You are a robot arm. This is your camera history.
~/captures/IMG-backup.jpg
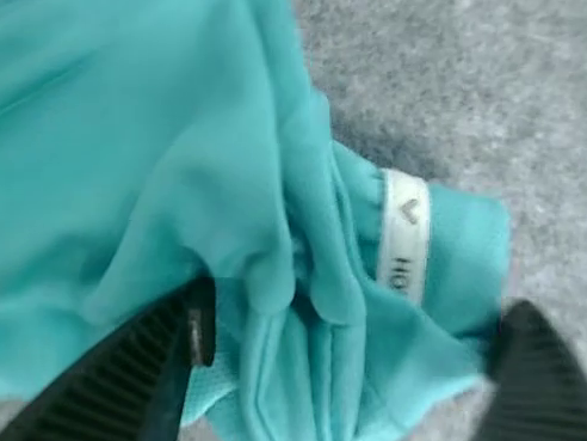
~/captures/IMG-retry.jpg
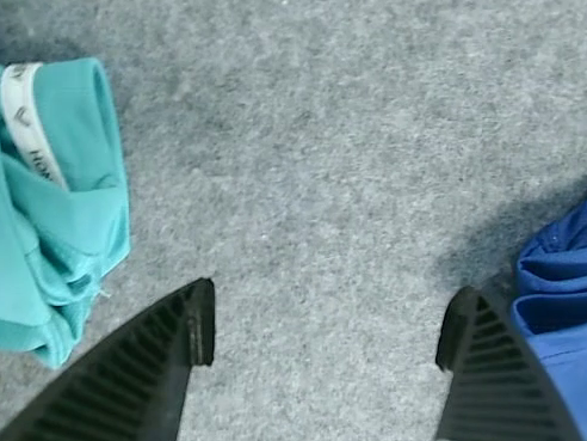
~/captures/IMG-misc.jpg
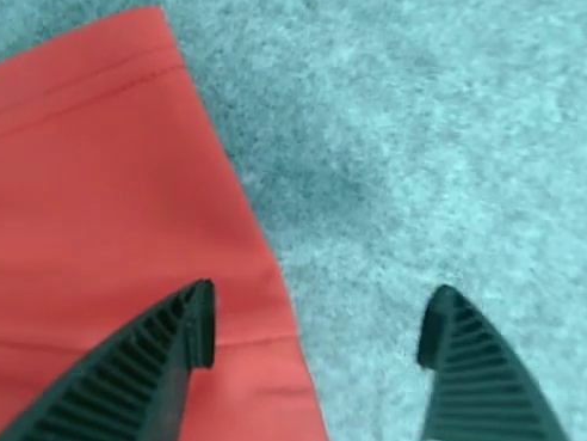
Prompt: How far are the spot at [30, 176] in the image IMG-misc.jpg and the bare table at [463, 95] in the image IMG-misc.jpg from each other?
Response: 4.7 inches.

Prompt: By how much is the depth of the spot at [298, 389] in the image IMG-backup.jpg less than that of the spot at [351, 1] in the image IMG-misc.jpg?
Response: 1.2 inches.

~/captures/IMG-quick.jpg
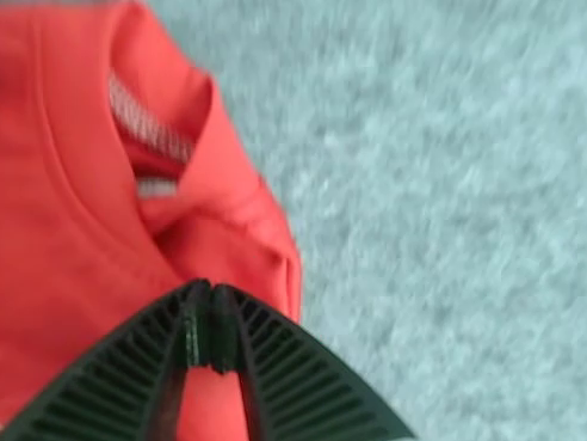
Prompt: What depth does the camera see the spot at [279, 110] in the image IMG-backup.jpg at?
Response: 4.8 inches.

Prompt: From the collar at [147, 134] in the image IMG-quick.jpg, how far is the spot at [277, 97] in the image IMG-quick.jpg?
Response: 1.5 inches.

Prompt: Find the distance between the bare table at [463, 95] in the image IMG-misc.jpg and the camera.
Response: 6.0 inches.

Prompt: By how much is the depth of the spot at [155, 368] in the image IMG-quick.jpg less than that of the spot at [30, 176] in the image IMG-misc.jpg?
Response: 1.6 inches.

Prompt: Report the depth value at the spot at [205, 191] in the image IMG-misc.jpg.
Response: 5.5 inches.

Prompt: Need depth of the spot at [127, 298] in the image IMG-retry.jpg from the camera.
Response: 7.8 inches.

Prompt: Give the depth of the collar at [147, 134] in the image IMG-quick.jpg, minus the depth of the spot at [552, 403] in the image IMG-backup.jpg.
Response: 1.9 inches.

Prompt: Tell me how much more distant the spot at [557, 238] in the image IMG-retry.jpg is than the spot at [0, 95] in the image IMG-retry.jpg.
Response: 2.2 inches.

